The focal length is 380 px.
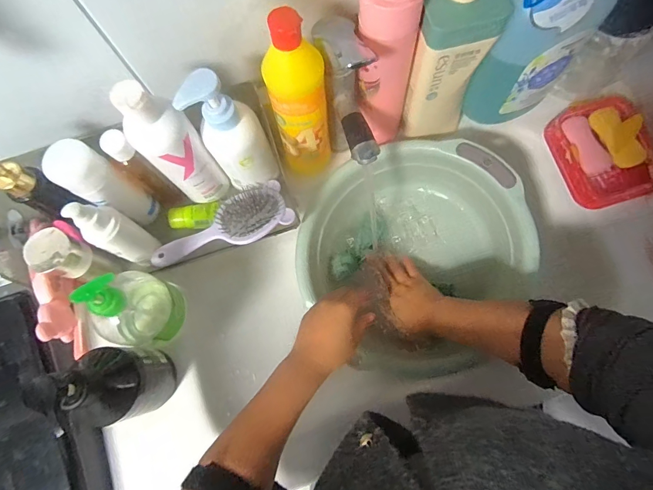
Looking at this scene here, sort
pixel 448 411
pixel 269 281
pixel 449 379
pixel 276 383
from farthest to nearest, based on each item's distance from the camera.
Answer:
pixel 269 281 > pixel 449 379 > pixel 276 383 > pixel 448 411

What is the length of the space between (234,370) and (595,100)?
2.025 ft

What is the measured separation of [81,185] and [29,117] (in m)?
0.284

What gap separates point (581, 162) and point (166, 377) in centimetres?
59.5

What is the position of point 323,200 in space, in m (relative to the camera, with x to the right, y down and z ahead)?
(-0.004, -0.061, 0.528)

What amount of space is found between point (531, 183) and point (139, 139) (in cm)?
52.4

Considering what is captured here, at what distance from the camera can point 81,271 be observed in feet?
1.431

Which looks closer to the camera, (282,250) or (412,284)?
(412,284)

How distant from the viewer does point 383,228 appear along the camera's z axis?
1.945 ft

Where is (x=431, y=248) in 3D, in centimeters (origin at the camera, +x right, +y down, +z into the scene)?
(16.0, 0.6, 58.2)

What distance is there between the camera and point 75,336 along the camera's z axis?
1.435 feet

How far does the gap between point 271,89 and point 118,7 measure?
0.502ft

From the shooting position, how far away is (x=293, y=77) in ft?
1.206

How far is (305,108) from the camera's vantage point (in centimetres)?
39.0

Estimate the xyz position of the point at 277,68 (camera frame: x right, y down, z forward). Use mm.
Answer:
(-46, -168, 366)

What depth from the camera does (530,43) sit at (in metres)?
0.393

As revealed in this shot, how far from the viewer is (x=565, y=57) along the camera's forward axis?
417 millimetres

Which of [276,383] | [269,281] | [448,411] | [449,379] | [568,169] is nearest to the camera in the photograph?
[448,411]

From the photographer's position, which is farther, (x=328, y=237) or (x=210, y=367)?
(x=328, y=237)

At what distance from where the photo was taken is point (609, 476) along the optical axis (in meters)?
0.204

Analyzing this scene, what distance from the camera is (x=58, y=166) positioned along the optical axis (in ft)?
1.262

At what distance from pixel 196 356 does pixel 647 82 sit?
68.9 cm
